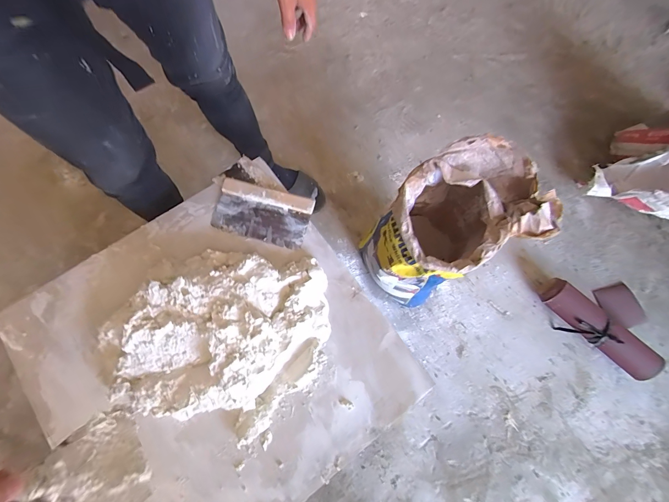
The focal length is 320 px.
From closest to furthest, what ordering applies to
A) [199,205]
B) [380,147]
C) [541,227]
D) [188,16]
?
[188,16]
[541,227]
[199,205]
[380,147]

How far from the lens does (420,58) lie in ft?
3.81

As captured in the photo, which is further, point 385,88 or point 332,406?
point 385,88

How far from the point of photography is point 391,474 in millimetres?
826

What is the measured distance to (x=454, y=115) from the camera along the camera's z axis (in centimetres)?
107.5

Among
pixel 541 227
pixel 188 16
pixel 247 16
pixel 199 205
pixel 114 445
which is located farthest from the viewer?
pixel 247 16

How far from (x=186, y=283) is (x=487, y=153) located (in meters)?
0.58

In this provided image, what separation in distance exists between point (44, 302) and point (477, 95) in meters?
1.33

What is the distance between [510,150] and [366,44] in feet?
2.93

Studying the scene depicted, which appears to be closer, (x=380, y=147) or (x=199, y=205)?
(x=199, y=205)

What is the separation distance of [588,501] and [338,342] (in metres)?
0.81

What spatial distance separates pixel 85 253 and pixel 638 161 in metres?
1.57

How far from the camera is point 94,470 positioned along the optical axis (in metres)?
0.39

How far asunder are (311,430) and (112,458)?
29.2 centimetres

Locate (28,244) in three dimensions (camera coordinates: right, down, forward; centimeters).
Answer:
(-90.2, -1.9, 94.7)

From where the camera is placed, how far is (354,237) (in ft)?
3.22

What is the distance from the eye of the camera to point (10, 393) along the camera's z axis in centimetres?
85.2

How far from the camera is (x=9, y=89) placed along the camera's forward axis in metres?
0.38

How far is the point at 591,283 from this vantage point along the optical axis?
94.6cm

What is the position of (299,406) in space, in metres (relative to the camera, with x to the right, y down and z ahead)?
(-0.063, 0.276, 0.571)

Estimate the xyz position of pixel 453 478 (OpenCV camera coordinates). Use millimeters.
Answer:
(307, 585, 829)

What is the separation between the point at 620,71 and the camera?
44.28 inches
